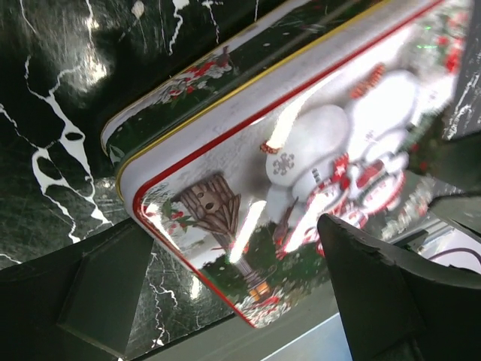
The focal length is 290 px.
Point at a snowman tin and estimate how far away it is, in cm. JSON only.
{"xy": [296, 124], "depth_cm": 11.7}
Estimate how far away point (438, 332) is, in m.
0.06
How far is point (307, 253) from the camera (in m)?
0.18
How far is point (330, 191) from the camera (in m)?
0.15
